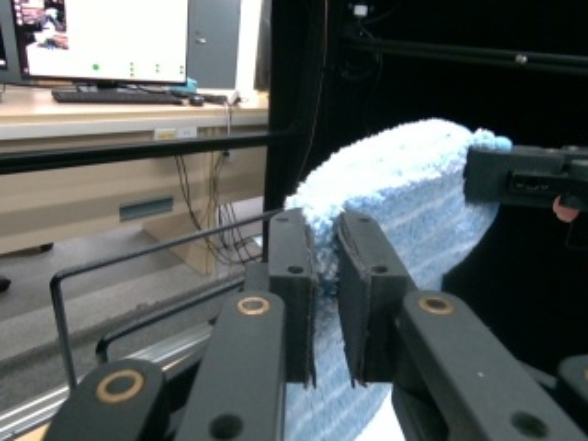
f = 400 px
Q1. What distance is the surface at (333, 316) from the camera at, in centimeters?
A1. Estimated at 10 centimeters.

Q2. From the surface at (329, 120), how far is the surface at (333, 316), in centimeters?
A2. Around 141 centimeters.

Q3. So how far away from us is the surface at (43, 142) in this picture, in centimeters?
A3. 112 centimeters.

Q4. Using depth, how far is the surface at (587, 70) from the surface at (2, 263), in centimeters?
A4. I'd say 215 centimeters.

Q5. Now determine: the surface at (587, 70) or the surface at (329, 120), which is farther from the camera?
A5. That's the surface at (329, 120).

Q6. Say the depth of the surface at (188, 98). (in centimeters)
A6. I'd estimate 162 centimeters.

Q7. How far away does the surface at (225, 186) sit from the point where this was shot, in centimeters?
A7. I'd say 170 centimeters.

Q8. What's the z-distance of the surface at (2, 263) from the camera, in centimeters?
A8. I'd say 167 centimeters.

